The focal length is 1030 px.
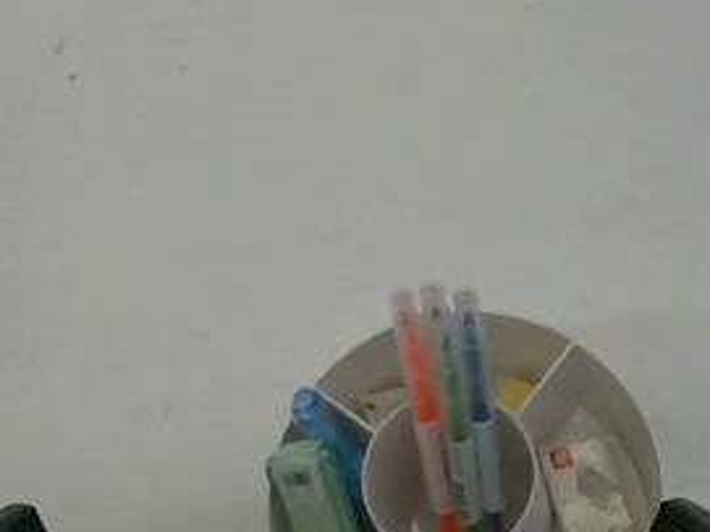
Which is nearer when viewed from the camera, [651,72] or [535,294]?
[535,294]

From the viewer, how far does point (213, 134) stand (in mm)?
595

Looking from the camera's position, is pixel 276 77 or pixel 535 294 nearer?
pixel 535 294

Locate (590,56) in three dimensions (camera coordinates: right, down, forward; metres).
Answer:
(0.125, -0.110, 0.563)

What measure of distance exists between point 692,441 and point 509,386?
9.2 cm

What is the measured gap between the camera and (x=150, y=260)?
0.567m

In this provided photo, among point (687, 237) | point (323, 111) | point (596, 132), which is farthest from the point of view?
point (323, 111)

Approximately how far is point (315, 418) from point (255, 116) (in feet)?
0.833

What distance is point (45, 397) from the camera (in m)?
0.542

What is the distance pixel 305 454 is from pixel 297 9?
1.077 ft

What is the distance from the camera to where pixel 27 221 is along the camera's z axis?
0.598 meters

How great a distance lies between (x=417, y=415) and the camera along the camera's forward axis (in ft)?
1.179

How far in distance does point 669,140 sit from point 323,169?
0.180 m

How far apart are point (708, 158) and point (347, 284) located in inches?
7.50

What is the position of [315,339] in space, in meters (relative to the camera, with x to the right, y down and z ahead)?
(-0.020, 0.038, 0.521)

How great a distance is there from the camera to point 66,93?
0.636 meters

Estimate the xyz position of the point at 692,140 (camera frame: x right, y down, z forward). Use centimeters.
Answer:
(16.9, -6.2, 52.6)

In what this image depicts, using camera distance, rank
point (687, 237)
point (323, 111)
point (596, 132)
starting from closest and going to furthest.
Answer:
point (687, 237), point (596, 132), point (323, 111)

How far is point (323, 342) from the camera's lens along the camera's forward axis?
0.521 metres

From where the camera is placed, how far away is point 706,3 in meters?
0.561

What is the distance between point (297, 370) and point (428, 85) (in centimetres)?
17.6

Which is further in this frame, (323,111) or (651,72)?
(323,111)

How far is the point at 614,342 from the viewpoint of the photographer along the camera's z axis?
487 millimetres
